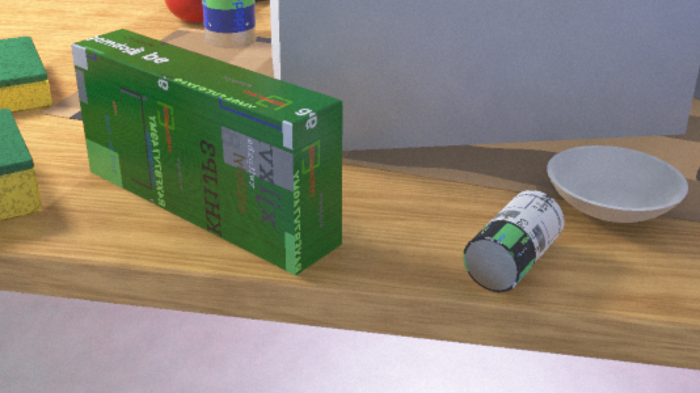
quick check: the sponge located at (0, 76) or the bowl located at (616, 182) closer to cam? The bowl
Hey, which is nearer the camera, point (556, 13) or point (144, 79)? Point (144, 79)
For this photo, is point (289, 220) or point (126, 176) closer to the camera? Point (289, 220)
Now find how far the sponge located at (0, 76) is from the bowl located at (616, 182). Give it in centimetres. 46.3 cm
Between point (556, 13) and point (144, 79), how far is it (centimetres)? 27.8 cm
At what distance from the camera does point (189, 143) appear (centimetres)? 46.7 cm
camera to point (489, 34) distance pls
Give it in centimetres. 55.3 cm
